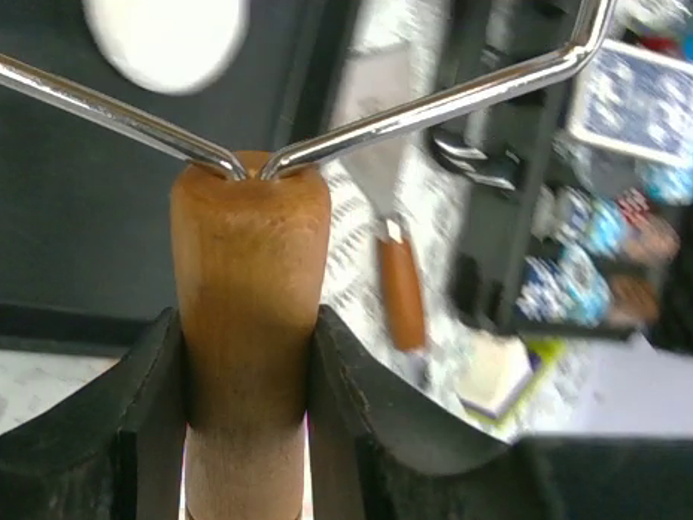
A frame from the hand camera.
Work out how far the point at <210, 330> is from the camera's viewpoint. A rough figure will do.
It's roughly 0.11 metres from the lens.
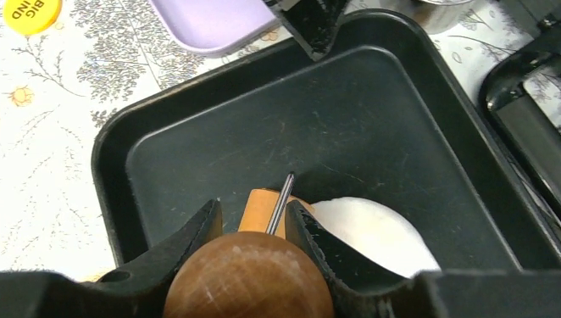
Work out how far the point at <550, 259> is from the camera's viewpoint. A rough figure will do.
It's roughly 0.21 metres from the lens.
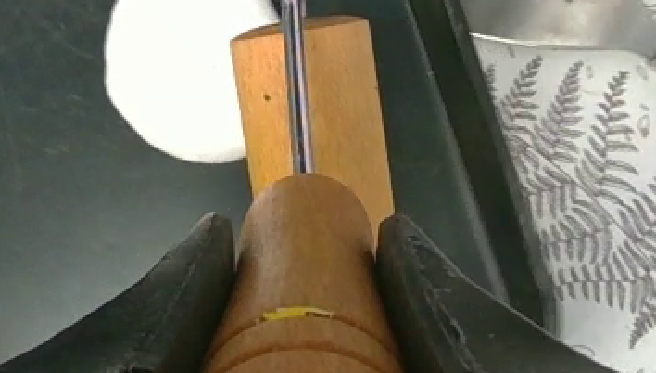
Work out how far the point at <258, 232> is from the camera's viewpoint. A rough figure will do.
It's roughly 0.14 metres from the lens.
